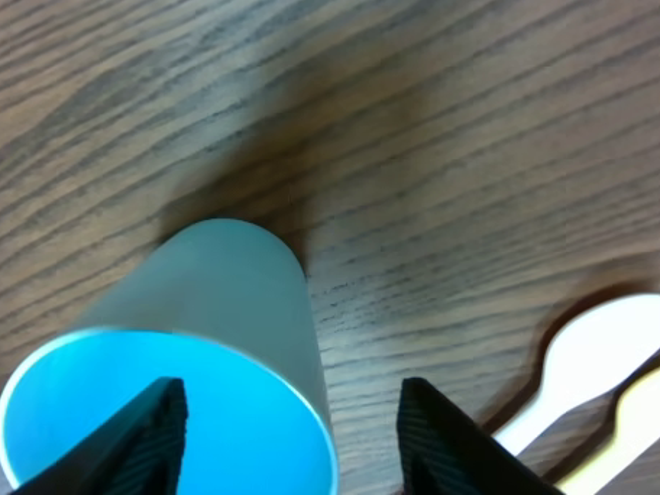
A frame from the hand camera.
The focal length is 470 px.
Q: Sliding the blue cup straight sideways out of the frame, which way is the shorter trip, left or right?
[A] left
[B] right
A: A
Q: In photo terms, if a rope tied to the blue cup is pulled leftwards, does the blue cup move toward the centre or away from the centre?
[A] toward the centre
[B] away from the centre
A: B
